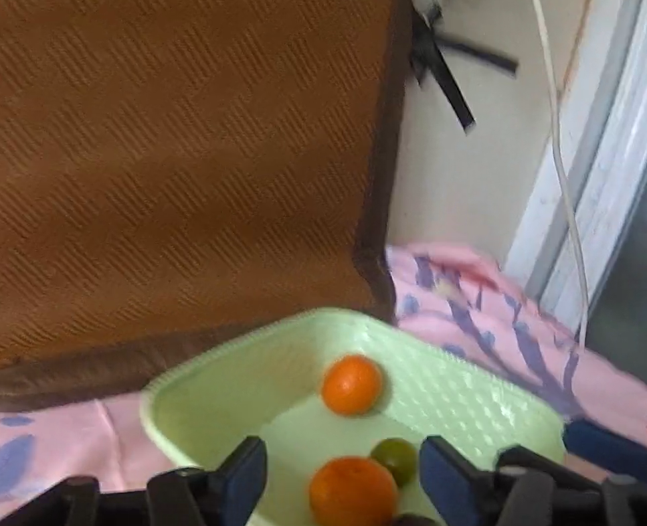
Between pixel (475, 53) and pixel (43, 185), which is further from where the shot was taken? pixel (475, 53)
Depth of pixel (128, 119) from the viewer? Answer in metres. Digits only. 0.303
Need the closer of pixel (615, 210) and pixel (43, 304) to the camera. pixel (43, 304)
